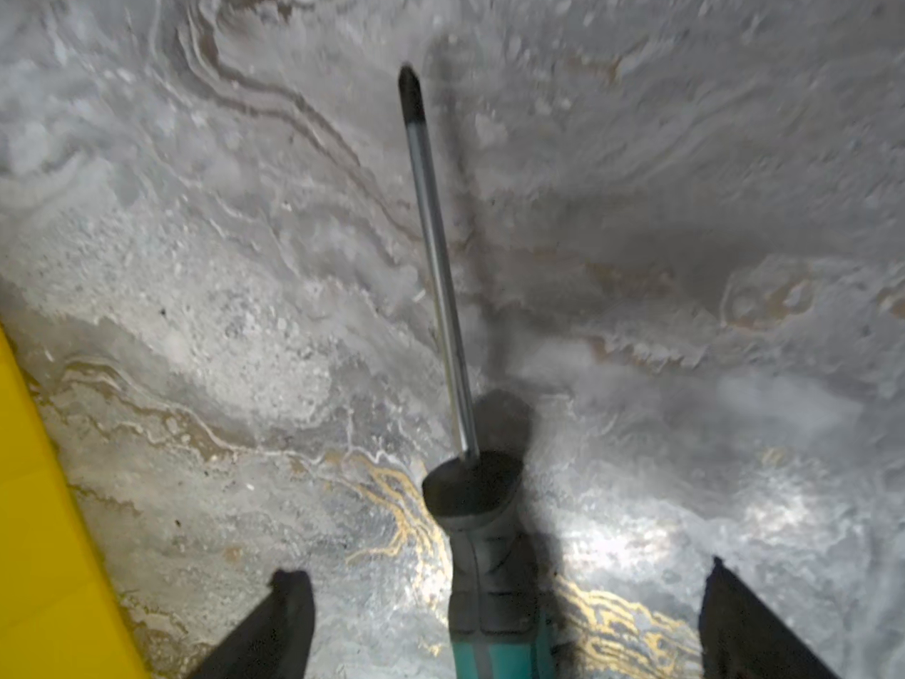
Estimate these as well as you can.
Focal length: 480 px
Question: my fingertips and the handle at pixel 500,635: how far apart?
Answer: 3.6 cm

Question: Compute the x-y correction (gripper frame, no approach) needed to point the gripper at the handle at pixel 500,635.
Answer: 0.2 cm to the left, 3.3 cm down

